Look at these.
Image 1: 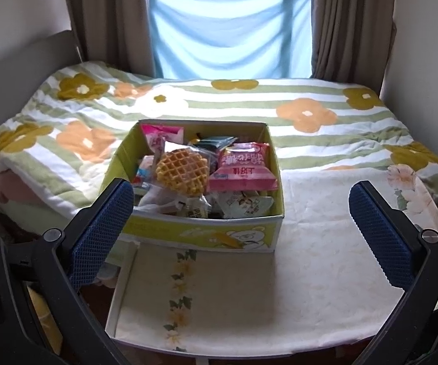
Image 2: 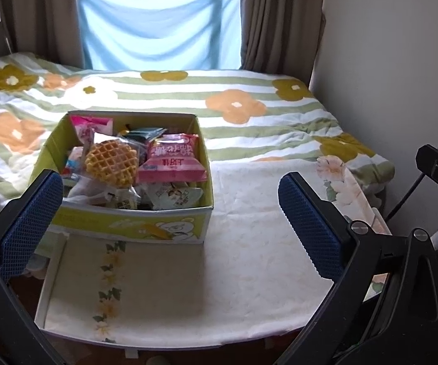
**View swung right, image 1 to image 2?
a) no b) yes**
b)

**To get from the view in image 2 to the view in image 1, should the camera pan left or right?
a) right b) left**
b)

